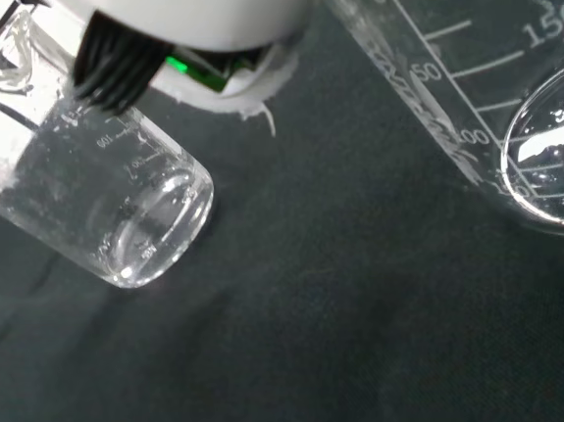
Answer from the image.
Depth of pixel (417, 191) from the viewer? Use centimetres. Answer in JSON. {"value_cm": 17.1}
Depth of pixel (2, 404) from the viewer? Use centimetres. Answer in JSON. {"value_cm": 26.0}
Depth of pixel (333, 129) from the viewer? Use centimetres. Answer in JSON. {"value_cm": 22.1}
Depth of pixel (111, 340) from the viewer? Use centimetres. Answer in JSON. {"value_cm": 23.3}
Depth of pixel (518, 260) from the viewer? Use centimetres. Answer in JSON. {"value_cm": 13.5}
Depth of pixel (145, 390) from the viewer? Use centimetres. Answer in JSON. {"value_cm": 19.7}
